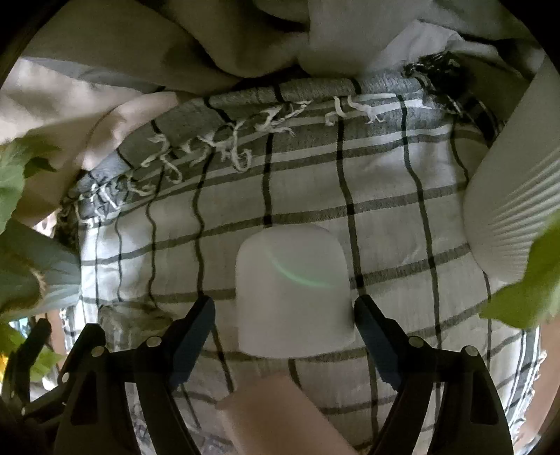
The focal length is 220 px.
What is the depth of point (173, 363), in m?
0.061
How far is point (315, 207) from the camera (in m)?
0.162
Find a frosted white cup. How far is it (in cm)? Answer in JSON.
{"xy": [292, 285], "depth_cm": 10.5}
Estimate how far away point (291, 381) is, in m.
0.114
